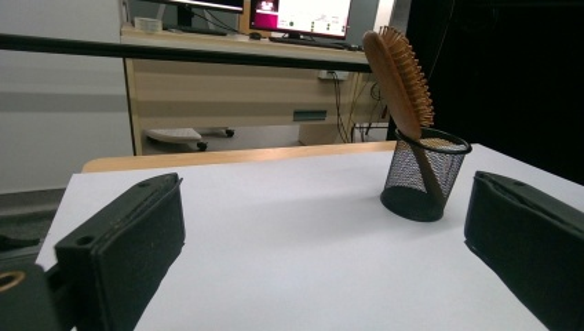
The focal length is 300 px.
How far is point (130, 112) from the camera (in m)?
1.310
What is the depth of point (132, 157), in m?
0.491
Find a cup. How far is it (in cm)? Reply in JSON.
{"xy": [429, 157], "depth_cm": 34.0}
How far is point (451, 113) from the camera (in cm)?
160.5
